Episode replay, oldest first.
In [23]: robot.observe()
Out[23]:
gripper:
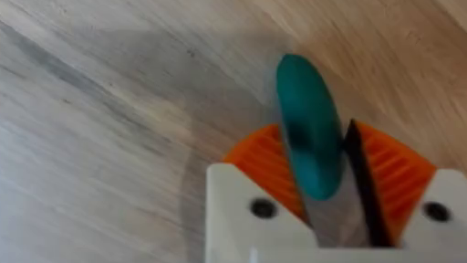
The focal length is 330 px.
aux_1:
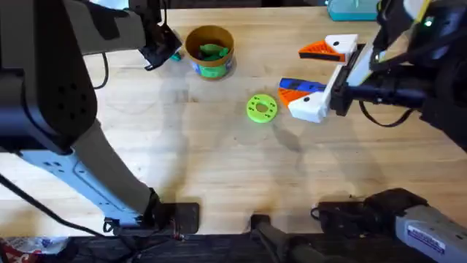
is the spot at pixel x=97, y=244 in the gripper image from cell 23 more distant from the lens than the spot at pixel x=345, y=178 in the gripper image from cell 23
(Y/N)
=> N
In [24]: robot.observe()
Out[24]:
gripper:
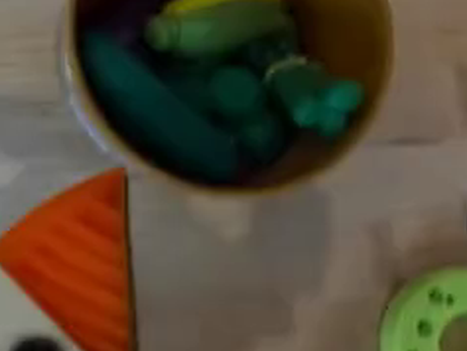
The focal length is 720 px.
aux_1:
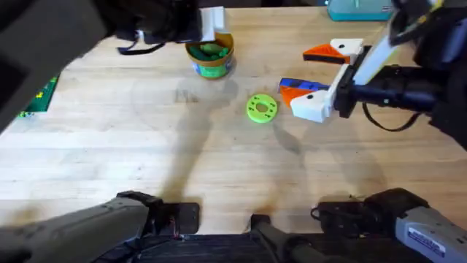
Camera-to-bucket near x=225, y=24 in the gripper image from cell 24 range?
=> Close to 30.0 centimeters.
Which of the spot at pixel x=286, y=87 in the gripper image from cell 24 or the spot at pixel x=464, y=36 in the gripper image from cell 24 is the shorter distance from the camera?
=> The closer one is the spot at pixel x=286, y=87 in the gripper image from cell 24.
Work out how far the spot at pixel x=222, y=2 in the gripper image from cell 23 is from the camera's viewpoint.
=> 18.8 centimeters, roughly.
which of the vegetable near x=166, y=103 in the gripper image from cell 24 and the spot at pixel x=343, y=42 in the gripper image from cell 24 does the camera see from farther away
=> The more distant is the spot at pixel x=343, y=42 in the gripper image from cell 24.
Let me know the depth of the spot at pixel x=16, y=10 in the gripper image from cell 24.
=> Around 34.8 centimeters.
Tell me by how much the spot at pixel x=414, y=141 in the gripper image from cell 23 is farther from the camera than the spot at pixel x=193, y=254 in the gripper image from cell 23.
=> 4.5 centimeters farther.
